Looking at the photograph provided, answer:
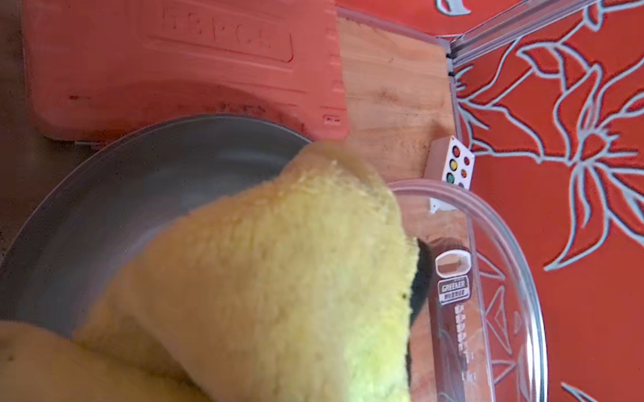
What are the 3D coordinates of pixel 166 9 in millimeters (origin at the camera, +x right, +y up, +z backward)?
(-120, 138, -289)

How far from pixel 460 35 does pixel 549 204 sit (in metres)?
0.29

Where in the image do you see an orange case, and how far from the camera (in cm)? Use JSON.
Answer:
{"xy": [174, 19], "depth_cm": 29.2}

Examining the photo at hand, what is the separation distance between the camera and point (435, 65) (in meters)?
0.60

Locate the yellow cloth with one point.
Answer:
(233, 342)

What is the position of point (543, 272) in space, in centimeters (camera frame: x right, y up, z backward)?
(34.5, -10.5, -60.5)

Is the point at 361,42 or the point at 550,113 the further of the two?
the point at 550,113

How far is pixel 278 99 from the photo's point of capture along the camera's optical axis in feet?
1.13

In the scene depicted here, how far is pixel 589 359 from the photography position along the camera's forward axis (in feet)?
1.85

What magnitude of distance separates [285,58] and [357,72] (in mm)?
160

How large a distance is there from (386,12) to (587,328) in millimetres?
516

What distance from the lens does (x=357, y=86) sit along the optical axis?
48.6 cm

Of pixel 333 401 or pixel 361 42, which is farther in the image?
pixel 361 42

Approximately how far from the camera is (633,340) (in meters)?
0.52

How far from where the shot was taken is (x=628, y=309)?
52.0cm

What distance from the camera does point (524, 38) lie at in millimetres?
605

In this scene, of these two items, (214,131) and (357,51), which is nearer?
(214,131)

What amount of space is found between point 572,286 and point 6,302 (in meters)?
0.66

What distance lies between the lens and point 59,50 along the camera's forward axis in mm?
244
